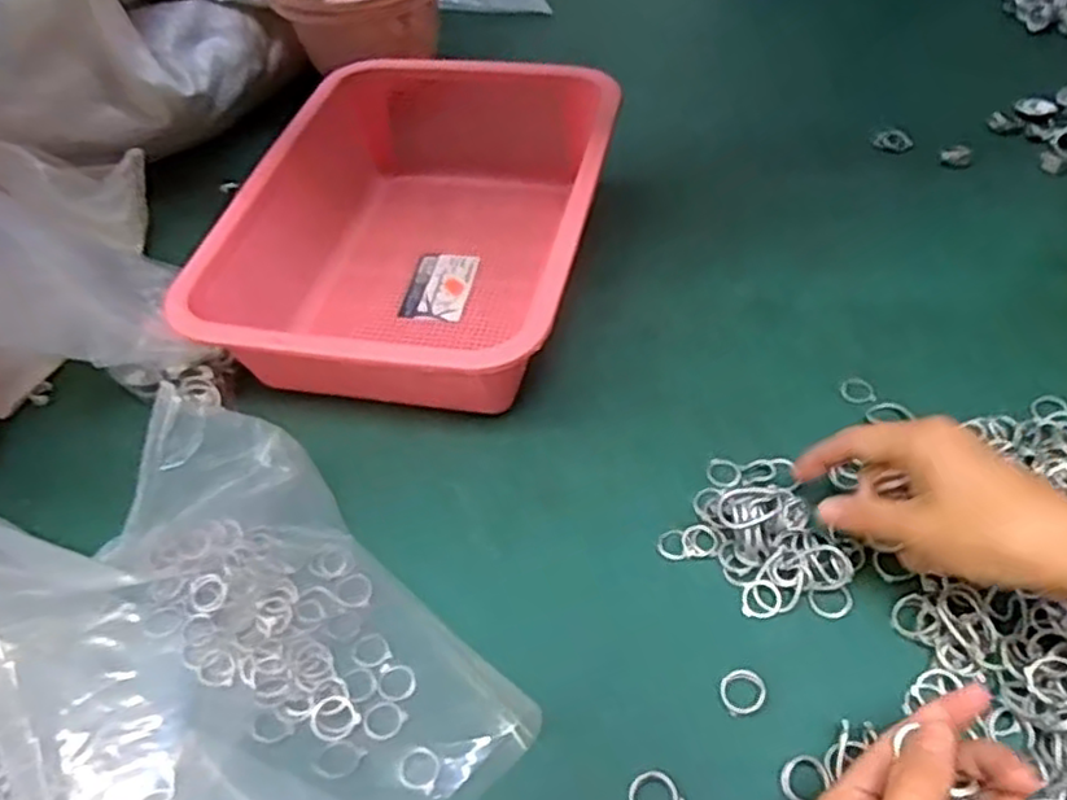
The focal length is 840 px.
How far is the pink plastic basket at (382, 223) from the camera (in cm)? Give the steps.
Opposite edges: (171, 284), (567, 284)
Actual size ≈ 26.1 cm
Size in the image = 567 − 171 = 396 px
Depth = focal length × actual size ÷ size in the image = 840 × 26.1 ÷ 396 = 55.4 cm
